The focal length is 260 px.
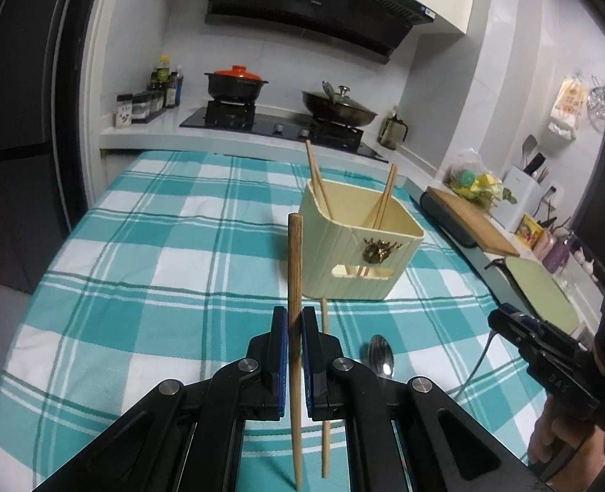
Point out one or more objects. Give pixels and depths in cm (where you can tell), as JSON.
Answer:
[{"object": "chopstick", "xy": [295, 265]}, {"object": "checked cloth", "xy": [127, 265], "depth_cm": 29.7}]

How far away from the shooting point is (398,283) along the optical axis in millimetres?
430

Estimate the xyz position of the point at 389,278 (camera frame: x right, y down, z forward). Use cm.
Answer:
(12.5, 4.7, 35.3)

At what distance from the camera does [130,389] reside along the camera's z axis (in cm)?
17.9

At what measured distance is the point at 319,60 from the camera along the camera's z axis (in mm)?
1008

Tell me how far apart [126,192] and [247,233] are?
28.5cm

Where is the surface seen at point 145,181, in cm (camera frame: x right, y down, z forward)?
(-34.8, -14.5, 48.2)

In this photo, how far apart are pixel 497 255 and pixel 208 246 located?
664 mm

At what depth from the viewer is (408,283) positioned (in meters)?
0.44

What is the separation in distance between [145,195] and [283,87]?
95.1cm

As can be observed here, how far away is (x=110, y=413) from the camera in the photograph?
0.492 feet

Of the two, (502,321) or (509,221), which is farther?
(509,221)

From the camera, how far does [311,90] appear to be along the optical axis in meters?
1.11

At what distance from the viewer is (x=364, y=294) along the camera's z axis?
0.36 m

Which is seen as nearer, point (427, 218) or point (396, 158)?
point (427, 218)

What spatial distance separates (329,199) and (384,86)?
1146 millimetres

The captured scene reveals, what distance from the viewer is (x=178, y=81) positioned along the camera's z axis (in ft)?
2.84
